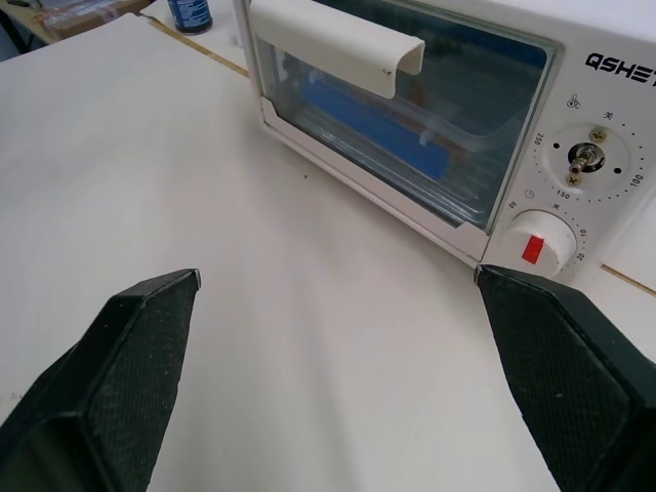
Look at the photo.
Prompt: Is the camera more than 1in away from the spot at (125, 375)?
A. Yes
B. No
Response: A

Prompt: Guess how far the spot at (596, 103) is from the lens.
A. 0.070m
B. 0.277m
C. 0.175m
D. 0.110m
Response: C

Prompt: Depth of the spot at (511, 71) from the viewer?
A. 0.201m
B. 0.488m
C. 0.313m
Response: A

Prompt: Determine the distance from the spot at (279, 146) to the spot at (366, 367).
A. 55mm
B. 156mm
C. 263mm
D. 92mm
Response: C

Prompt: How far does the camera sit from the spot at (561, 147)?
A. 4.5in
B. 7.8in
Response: B

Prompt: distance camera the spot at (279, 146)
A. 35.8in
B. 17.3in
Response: B

